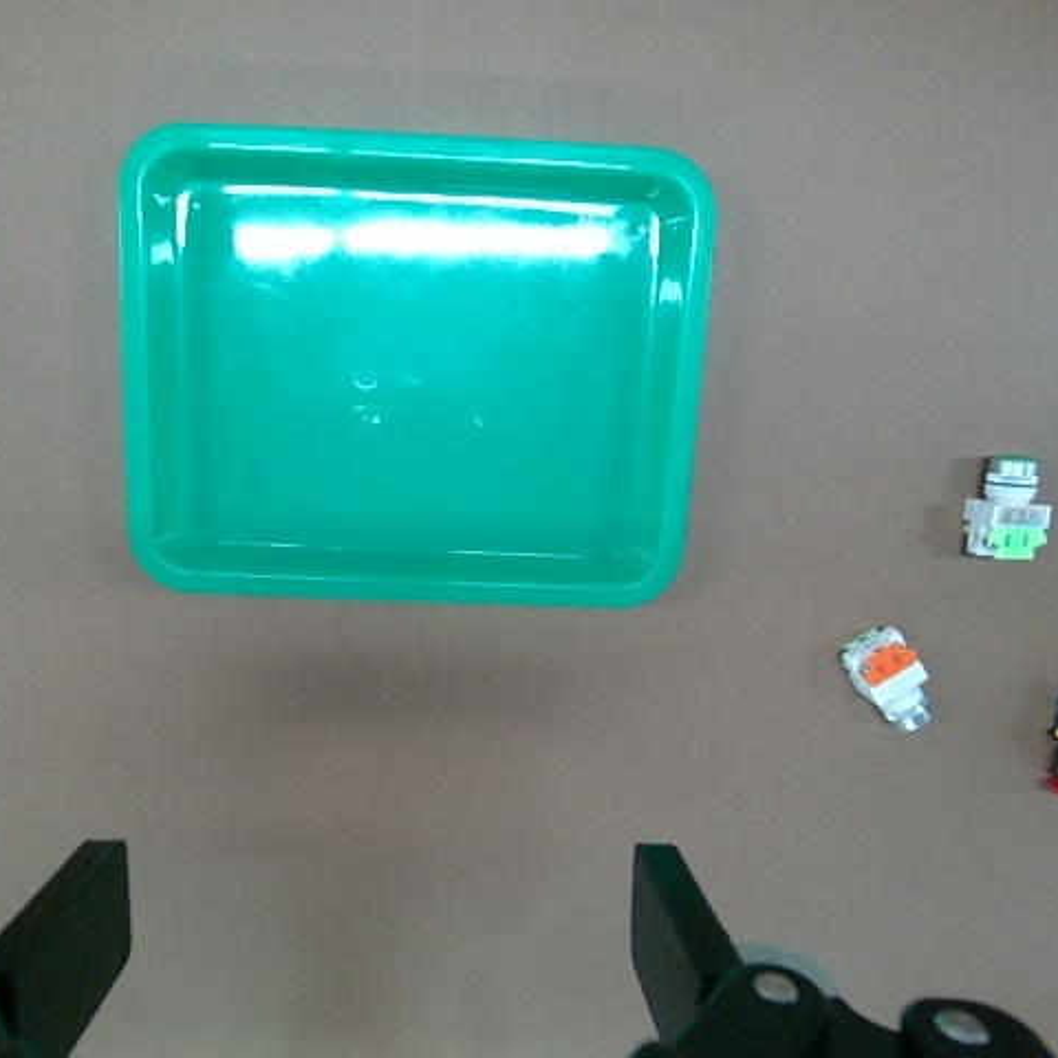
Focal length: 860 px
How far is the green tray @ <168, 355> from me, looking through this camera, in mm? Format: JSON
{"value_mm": 499}
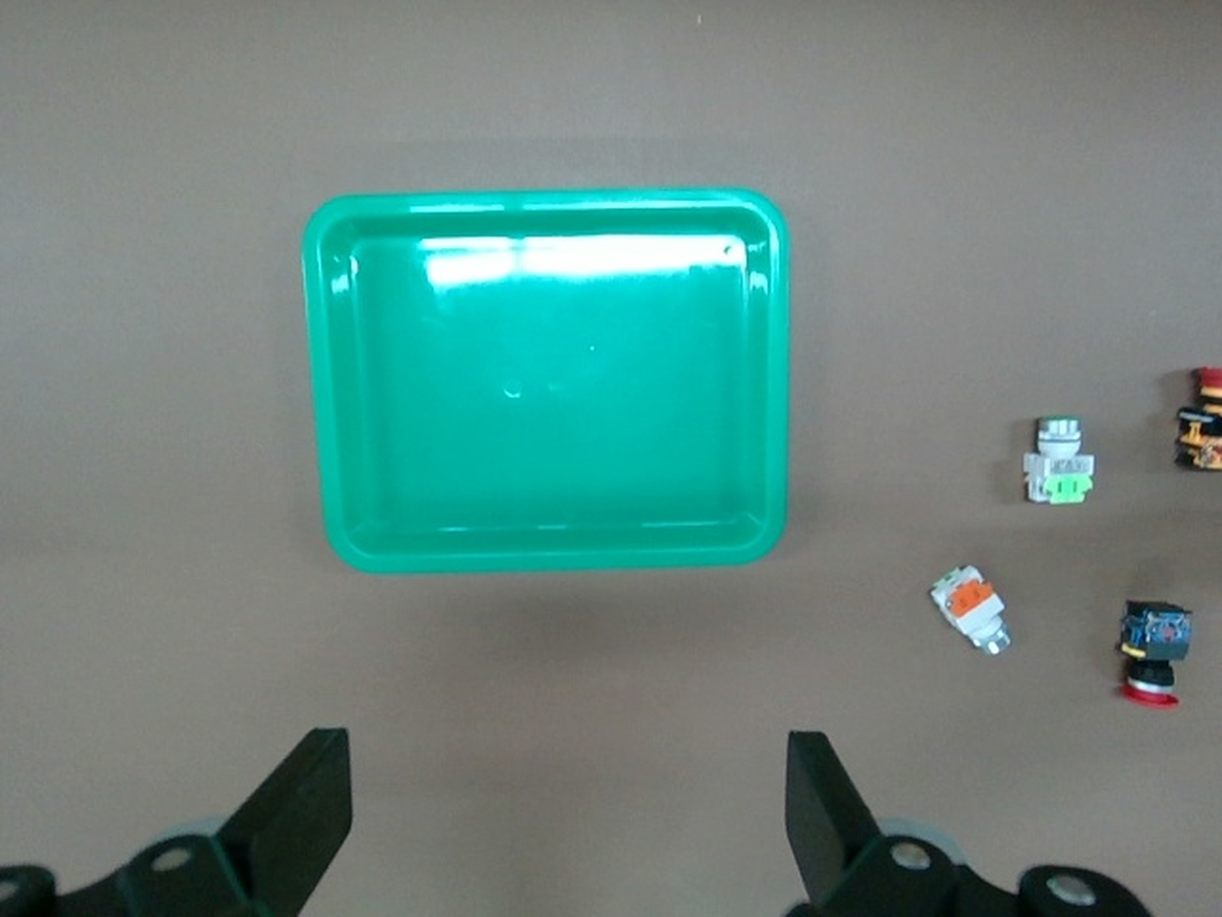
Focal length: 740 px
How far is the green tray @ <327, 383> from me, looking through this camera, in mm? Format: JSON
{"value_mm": 511}
